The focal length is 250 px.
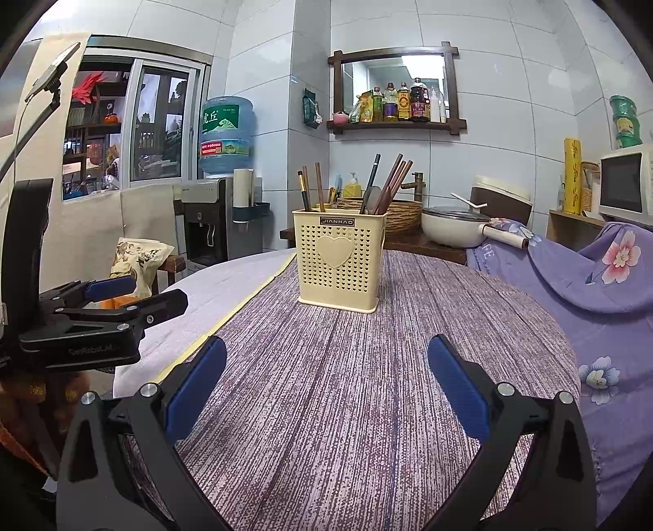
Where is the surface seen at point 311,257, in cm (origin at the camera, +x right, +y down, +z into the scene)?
(-2.3, -1.0, 39.7)

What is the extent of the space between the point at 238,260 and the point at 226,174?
0.623m

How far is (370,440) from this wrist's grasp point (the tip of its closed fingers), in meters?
0.123

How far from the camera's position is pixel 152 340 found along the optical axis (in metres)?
0.281

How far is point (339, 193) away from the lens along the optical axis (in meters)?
1.385

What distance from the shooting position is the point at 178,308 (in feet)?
0.496

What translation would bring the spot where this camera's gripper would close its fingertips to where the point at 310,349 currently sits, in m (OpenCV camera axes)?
(-0.021, 0.070, 0.169)

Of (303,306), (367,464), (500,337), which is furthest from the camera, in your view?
(303,306)

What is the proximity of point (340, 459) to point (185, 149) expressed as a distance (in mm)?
1438

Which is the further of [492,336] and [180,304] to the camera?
[492,336]

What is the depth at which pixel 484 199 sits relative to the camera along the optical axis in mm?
872

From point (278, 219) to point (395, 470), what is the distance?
3.807ft

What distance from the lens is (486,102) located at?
0.898 metres

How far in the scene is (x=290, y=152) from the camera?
3.598ft

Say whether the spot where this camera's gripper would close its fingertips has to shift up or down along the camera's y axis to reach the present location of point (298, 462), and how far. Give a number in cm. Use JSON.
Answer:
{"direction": "down", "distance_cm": 11.7}

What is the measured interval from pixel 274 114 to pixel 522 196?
1212mm

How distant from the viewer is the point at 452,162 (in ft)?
3.595

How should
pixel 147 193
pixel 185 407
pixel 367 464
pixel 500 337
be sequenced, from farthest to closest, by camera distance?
pixel 147 193 → pixel 500 337 → pixel 367 464 → pixel 185 407

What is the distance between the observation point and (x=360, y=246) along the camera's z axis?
0.363 m

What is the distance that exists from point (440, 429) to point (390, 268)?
462mm

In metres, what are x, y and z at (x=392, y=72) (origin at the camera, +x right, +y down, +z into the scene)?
(0.377, -1.087, 1.090)

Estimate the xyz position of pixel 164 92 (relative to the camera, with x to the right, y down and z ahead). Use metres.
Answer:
(-0.877, -0.927, 0.910)

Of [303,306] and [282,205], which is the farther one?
[282,205]

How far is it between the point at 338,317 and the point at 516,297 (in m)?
0.385

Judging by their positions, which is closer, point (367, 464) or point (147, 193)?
point (367, 464)

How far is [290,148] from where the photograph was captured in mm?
1096

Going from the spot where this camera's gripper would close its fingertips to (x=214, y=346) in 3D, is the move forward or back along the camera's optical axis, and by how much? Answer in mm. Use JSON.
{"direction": "back", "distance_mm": 40}
